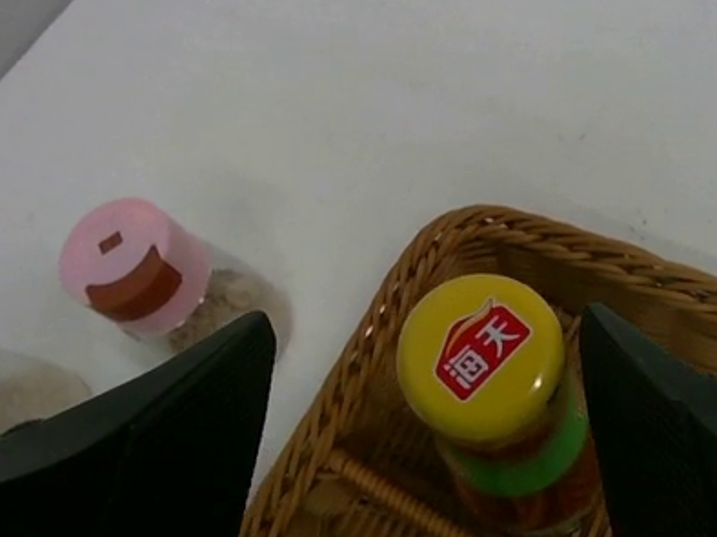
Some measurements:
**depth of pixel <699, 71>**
36 cm or so.

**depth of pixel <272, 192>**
41 cm or so.

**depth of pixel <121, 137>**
46 cm or so.

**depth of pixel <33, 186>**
46 cm or so.

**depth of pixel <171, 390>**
11 cm or so.

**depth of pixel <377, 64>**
42 cm or so.

